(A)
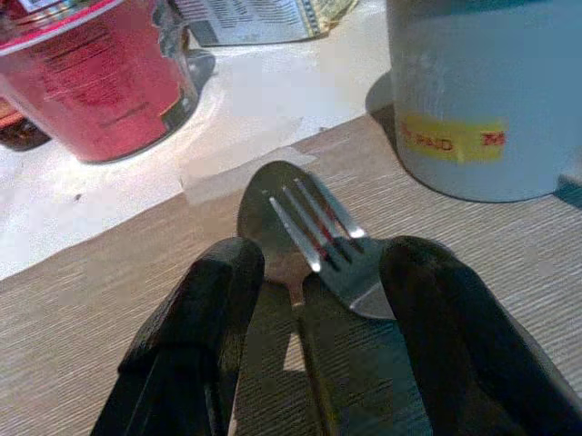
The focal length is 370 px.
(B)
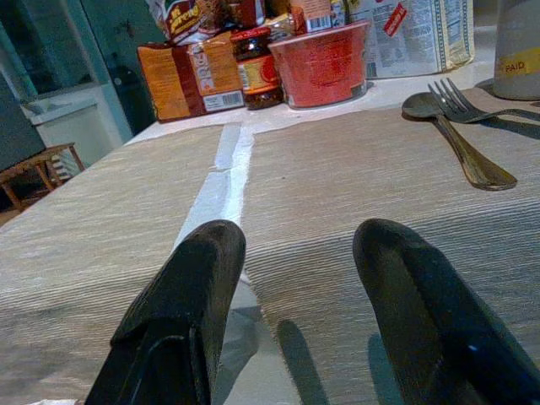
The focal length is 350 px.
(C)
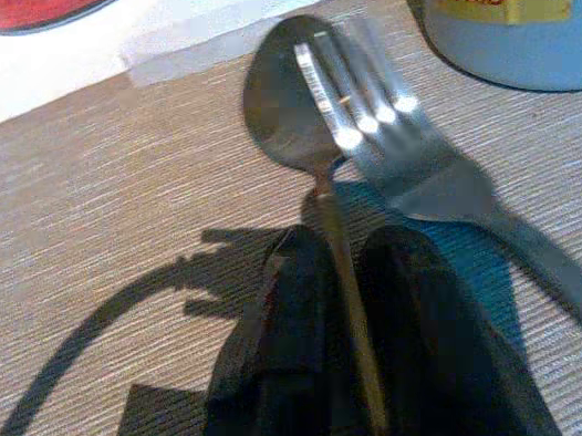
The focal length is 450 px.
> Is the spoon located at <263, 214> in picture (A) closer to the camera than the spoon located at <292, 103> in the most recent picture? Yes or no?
no
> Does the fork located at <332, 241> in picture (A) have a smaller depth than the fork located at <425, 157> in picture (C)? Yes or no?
no
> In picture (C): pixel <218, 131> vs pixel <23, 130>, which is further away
pixel <23, 130>
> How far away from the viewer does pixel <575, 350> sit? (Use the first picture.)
10.5 cm
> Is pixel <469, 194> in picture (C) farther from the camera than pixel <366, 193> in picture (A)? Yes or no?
no
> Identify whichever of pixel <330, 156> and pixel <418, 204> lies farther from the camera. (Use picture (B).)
pixel <330, 156>
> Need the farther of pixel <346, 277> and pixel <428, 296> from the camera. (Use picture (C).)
pixel <346, 277>
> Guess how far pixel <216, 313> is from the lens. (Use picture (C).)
11.3 cm
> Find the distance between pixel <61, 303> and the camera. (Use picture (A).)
17.9 cm
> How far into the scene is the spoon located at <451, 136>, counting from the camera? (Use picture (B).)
22.6 cm
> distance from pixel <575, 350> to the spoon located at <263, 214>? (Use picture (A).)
12.4 cm
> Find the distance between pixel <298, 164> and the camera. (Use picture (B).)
25.1 cm
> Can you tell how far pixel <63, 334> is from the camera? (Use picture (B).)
17.4 cm
